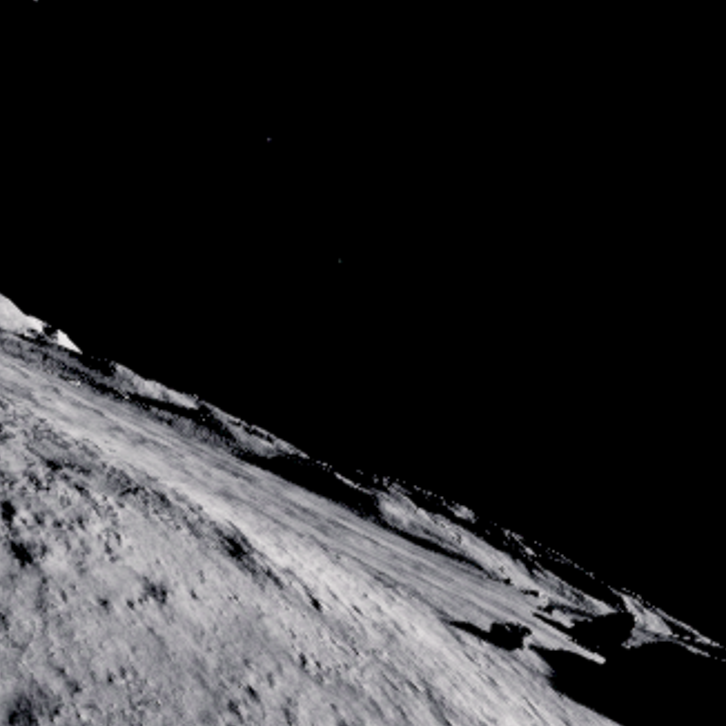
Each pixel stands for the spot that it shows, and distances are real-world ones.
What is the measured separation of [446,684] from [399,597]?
42.6 ft

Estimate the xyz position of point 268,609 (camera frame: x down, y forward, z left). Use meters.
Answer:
(6.52, 18.18, 2.51)

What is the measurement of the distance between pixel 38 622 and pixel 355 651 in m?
10.8

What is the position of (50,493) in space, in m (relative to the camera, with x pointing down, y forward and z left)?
(3.36, 17.37, 7.90)

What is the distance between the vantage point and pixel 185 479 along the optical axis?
4086 cm

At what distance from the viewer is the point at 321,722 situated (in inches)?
522

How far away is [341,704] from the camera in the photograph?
14.7 metres

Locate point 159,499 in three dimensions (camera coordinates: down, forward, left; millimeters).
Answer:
(4932, 24458, 7204)

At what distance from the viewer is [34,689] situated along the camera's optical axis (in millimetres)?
9020

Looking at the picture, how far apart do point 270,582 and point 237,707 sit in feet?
32.7

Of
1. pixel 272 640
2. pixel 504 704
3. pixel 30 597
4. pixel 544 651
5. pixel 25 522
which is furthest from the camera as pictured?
pixel 544 651

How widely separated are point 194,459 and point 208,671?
67.1 meters

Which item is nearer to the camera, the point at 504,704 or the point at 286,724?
the point at 286,724

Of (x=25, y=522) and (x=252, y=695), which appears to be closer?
(x=252, y=695)

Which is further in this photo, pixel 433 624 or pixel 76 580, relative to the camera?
pixel 433 624

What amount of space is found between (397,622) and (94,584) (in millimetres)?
17170

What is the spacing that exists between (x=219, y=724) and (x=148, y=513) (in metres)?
11.2

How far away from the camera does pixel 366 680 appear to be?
17.1 metres

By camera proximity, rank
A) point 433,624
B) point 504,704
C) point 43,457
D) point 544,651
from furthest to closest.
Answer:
point 544,651 → point 433,624 → point 504,704 → point 43,457

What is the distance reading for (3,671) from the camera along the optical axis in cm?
901

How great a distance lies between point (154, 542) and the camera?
18177mm

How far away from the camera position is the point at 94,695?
31.6 feet

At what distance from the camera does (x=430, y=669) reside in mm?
23043
